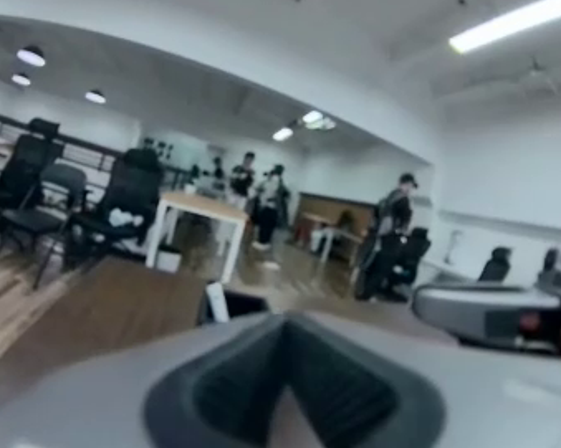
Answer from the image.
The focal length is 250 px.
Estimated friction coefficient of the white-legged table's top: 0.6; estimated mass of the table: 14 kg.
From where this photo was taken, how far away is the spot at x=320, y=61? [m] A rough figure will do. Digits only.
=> 2.5
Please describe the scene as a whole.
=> The photo shows a bright indoor room with white walls, ceiling lights and a wood-patterned floor. Several black office chairs and some tables are placed around the room, and a few people are standing in the background. A dark gripper is visible at the bottom edge of the view.
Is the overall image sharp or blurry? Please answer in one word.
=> Blurry
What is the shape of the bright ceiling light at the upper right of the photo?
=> It is a long, straight bar.
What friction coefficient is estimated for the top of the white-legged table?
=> A coefficient of 0.6
